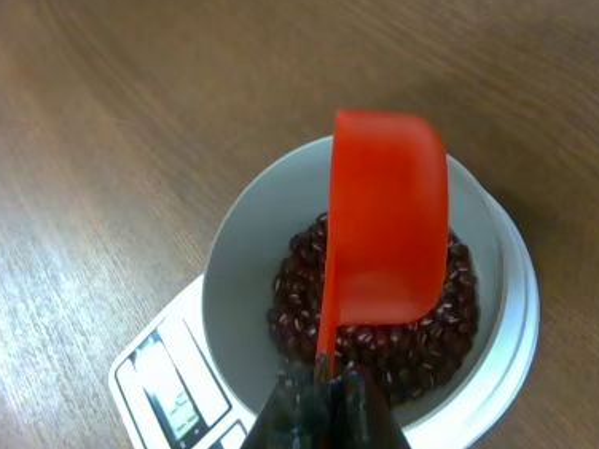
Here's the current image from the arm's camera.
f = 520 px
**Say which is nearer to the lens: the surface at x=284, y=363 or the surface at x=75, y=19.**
The surface at x=284, y=363

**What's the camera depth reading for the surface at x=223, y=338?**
21.1 centimeters

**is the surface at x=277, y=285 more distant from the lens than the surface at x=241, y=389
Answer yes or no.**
Yes

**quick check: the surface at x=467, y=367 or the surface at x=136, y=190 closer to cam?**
The surface at x=467, y=367

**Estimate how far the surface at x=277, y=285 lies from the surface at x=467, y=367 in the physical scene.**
8.8 centimeters

